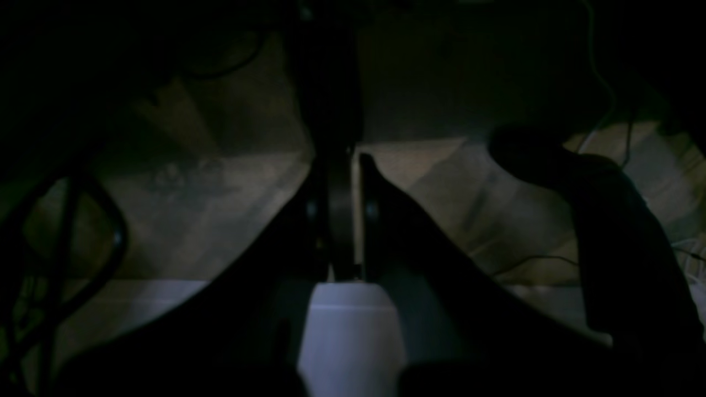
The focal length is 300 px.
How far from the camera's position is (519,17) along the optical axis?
0.47 meters

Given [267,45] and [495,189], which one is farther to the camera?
[495,189]

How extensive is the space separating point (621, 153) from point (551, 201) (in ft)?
0.54

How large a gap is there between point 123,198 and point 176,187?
0.19m

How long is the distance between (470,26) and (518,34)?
0.08 m

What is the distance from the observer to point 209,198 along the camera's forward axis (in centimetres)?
81.1

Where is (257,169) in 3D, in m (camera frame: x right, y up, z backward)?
(-0.232, 0.071, -0.730)

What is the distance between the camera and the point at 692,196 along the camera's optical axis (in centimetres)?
68.2

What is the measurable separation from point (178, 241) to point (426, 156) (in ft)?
2.65

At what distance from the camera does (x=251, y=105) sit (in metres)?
0.61

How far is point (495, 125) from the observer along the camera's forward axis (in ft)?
1.99

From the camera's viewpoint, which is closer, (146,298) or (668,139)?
(668,139)

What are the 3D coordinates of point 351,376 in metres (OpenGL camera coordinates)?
(-0.006, -0.459, -0.779)

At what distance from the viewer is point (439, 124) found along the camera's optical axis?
612mm

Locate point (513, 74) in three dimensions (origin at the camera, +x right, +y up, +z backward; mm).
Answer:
(283, 221, -533)

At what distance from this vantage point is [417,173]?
2.305 ft

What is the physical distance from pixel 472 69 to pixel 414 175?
0.26 meters

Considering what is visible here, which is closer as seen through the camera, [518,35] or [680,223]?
[518,35]

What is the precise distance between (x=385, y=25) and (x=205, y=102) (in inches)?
15.23

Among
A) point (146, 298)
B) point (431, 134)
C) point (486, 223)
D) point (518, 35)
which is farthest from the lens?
point (146, 298)

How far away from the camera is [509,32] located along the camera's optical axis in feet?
1.60

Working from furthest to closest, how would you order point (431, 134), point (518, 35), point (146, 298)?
1. point (146, 298)
2. point (431, 134)
3. point (518, 35)

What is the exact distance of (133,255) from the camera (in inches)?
40.75
